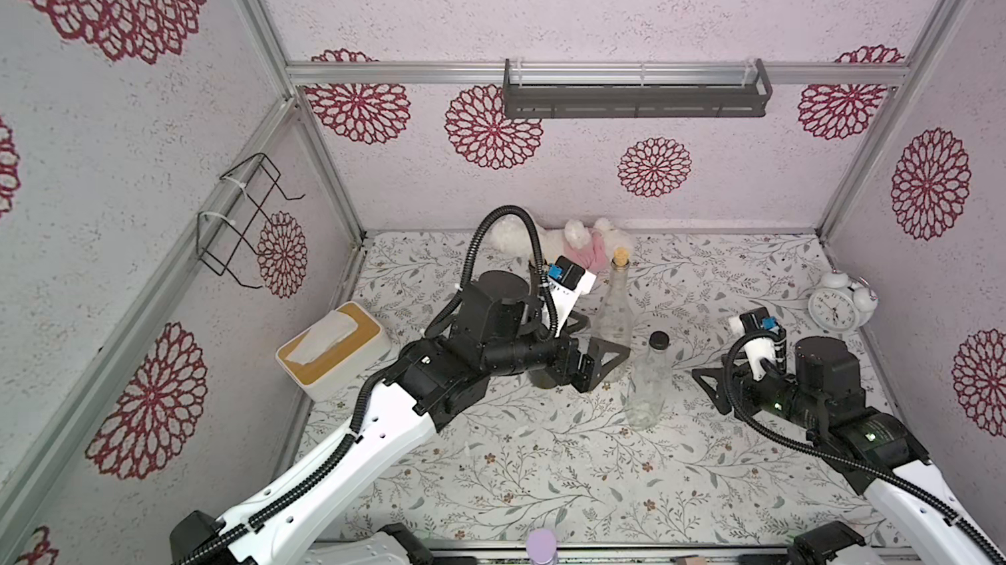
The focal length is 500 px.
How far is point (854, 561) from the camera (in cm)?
62.8
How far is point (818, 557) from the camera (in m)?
0.655
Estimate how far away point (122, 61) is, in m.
0.618
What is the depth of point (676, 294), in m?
1.120
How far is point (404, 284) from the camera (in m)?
1.135
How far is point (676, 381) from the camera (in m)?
0.983
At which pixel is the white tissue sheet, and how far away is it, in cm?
(329, 329), 98.9 cm
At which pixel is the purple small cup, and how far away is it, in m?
(542, 544), 0.706 m
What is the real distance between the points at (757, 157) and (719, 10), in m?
0.358
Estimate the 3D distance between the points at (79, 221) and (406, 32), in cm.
57.2
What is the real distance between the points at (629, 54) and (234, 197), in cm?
72.3
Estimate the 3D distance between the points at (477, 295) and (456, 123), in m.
0.663
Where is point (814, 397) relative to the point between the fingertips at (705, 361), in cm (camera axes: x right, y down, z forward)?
7.8, 1.2, -18.3
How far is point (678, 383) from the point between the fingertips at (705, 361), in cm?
22.4
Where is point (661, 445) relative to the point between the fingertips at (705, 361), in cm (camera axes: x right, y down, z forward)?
-4.3, 17.5, 13.7
